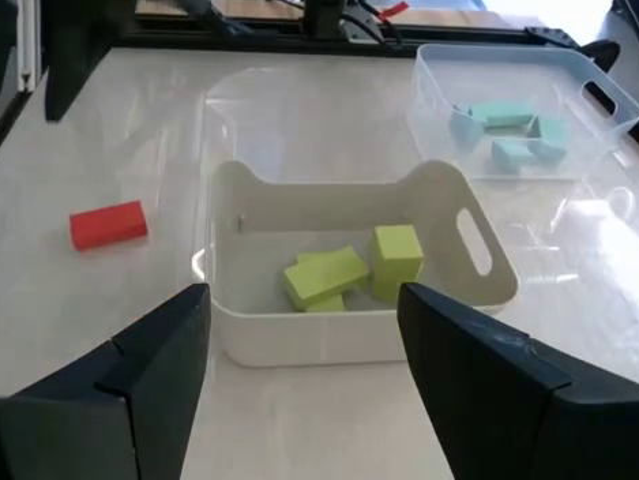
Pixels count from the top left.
Prompt: Which sits closer to the frame's left border: the yellow-green block located at column 323, row 276 or the small teal block located at column 511, row 153? Format: JSON
Response: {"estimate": "the yellow-green block"}

Prompt: Would it be false to say the red block located at column 108, row 225 is to the right of the small teal block located at column 511, row 153 from the camera's view? Format: JSON
Response: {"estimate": "yes"}

Prompt: To touch the yellow-green block located at column 323, row 276 and then the red block located at column 108, row 225, should the gripper travel to the left or right? Format: JSON
Response: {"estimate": "left"}

